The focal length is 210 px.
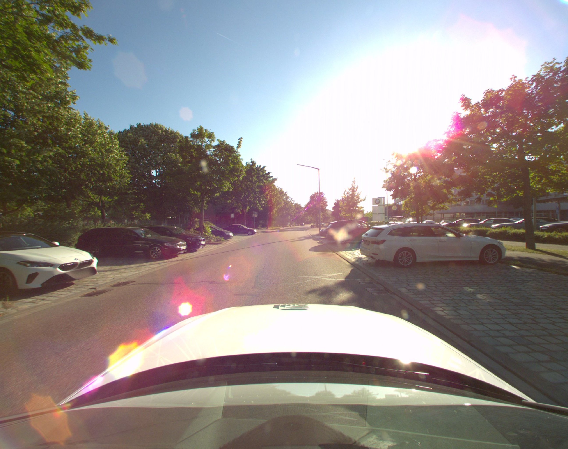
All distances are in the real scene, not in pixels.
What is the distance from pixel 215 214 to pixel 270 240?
53.2m

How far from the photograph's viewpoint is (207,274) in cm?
681

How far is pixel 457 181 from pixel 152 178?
1183 inches

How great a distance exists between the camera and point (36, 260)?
517 centimetres

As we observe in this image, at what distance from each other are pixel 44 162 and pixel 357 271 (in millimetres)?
14192

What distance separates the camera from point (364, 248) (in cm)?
784

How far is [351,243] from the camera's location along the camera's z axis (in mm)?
15007

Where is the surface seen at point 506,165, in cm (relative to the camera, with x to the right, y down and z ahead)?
(989, -256, 963)

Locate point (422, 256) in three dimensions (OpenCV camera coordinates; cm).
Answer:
(447, 109, 706)

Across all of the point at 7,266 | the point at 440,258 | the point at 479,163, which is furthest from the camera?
the point at 479,163

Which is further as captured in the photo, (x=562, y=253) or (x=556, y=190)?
(x=556, y=190)

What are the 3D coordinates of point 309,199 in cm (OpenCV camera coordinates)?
(648, -693, 6282)

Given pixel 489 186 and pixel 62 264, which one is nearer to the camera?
pixel 62 264

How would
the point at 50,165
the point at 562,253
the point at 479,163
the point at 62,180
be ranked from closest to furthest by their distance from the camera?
the point at 562,253 → the point at 479,163 → the point at 50,165 → the point at 62,180

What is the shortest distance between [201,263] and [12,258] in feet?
16.0

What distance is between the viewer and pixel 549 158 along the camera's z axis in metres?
8.67

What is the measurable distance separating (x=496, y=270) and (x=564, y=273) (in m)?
1.34

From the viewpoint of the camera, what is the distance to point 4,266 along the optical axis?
16.1 ft

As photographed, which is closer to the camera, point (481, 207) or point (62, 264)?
point (62, 264)

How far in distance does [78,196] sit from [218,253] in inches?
443

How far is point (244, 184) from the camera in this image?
3076 cm

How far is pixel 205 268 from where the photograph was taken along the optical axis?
780cm

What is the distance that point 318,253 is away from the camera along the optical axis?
10.5 metres
